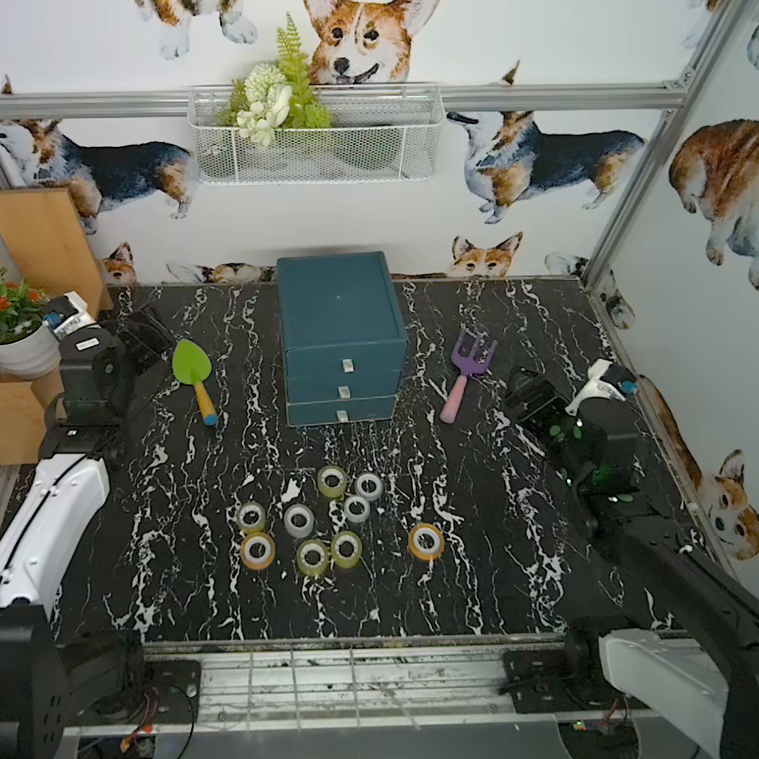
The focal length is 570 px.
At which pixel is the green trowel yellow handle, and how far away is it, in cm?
(190, 364), 110.3 cm
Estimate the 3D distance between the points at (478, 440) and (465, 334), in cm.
23.4
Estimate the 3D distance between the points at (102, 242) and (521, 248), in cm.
89.6
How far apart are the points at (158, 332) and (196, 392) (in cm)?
30.4
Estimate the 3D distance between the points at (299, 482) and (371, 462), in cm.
12.8
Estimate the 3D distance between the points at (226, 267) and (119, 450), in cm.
69.0
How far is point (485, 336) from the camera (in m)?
1.15
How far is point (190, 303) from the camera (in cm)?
121.4
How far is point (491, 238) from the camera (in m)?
1.21
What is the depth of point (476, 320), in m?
1.18
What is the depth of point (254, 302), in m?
1.22
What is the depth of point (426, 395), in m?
1.06
